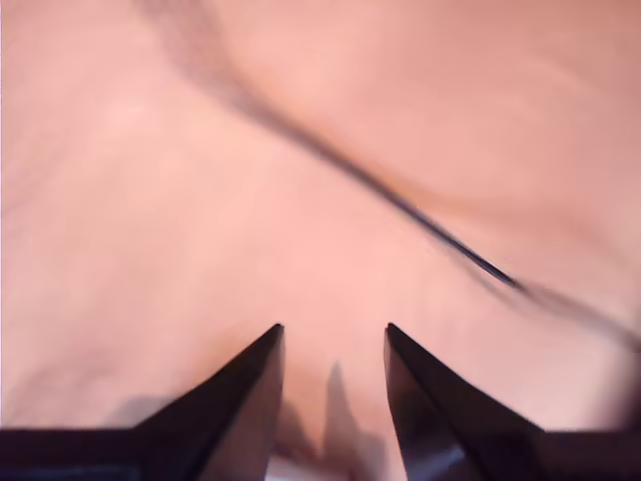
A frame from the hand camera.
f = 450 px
How far is pixel [253, 102] beyond pixel [1, 251] as seen from the camera (centimetres)? A rough figure will do. Digits only.
Answer:
3
Pixel [251, 315] and pixel [484, 226]: which one is nearer to the camera?
Answer:
pixel [251, 315]
Of pixel [450, 261] and pixel [147, 198], which one is farther from the camera?
Answer:
pixel [450, 261]
Depth estimate for pixel [36, 132], please. I need it in centimetres. A rough figure will do. Digits only.
Answer:
17
